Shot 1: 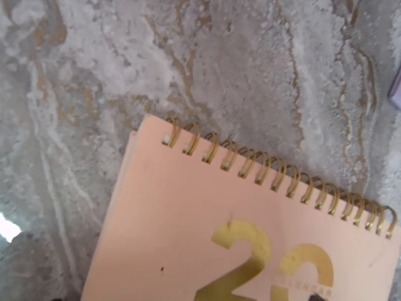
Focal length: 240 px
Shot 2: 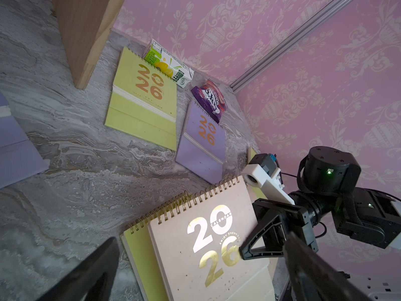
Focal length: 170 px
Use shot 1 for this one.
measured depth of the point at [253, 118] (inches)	5
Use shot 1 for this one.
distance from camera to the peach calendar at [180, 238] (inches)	4
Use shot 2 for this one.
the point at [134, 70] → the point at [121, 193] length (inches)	10
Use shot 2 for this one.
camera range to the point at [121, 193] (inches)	11
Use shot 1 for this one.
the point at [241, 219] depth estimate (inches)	4
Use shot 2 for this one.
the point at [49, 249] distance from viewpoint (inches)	8
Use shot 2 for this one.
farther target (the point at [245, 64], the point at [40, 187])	point at [245, 64]
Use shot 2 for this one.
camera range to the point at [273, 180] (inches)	10
